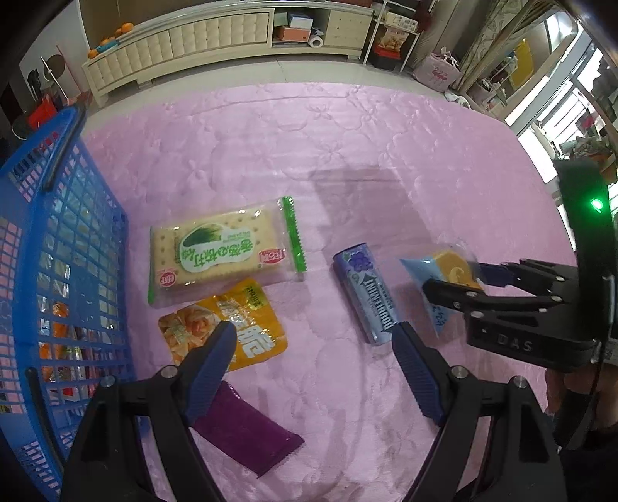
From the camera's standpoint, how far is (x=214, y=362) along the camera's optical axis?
0.08 metres

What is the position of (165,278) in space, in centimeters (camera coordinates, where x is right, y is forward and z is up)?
(-10.8, 14.9, -1.4)

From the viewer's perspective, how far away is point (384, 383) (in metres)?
0.16

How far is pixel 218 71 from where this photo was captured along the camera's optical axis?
0.88m

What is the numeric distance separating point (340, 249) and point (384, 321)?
6.7 centimetres

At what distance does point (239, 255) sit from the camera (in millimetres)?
163

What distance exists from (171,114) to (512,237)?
47.6 cm

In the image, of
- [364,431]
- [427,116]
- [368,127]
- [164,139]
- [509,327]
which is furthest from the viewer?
[427,116]

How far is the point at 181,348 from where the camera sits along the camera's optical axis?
0.14m

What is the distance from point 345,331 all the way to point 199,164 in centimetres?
20.0

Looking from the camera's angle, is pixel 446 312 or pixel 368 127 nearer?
pixel 446 312

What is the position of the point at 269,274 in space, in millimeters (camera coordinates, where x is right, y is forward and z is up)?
(-32, 172, -11)

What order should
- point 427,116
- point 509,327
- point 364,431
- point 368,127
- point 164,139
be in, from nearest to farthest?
point 509,327
point 364,431
point 164,139
point 368,127
point 427,116

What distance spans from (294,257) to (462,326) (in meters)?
0.17

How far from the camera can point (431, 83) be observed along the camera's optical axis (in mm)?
1094

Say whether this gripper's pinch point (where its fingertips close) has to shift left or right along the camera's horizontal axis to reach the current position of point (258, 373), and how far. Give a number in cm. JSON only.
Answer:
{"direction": "left", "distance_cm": 3.8}

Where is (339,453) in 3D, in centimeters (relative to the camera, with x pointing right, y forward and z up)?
(2.0, 13.6, -14.9)

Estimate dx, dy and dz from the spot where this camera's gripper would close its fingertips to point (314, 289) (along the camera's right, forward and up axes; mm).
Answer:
(2, 46, 13)

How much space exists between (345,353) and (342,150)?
193mm

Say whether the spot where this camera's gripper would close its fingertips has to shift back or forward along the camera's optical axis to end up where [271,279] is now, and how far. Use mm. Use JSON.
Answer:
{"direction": "forward", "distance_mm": 42}

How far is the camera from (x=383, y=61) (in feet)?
3.42

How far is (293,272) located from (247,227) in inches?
1.90

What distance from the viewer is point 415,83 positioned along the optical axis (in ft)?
3.67

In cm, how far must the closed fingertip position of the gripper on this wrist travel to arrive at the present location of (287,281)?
5.1

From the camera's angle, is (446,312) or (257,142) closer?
(446,312)

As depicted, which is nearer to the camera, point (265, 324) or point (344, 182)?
point (265, 324)

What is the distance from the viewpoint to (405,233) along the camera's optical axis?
0.675 feet
